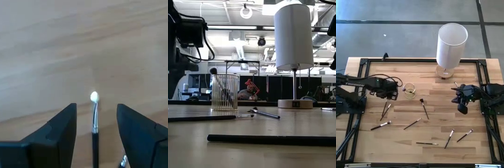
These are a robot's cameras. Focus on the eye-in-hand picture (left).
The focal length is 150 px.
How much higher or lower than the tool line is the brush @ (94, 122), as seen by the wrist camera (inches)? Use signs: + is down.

1.0

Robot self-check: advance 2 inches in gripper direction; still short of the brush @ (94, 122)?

no

